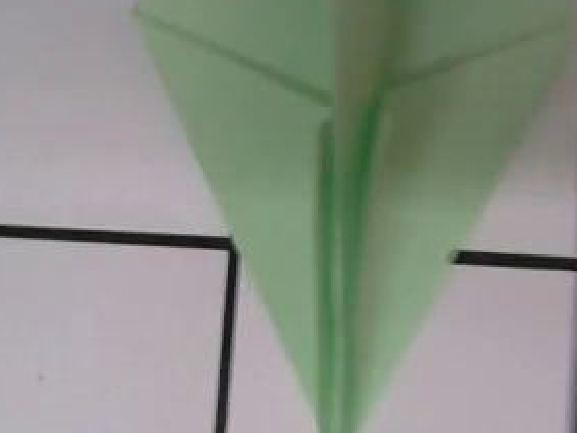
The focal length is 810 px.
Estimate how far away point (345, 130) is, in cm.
23.2
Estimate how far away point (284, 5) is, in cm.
23.6
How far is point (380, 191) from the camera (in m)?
0.231
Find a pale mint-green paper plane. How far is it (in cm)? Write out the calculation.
Position in the image: (352, 11)
Endpoints: (201, 170), (569, 12)
Span in the image = √((569 − 201)² + (170 − 12)²) = 400 px
True span ≈ 11.4 cm
Distance = focal length × true span ÷ span in the image = 810 × 11.4 ÷ 400 = 23.1 cm
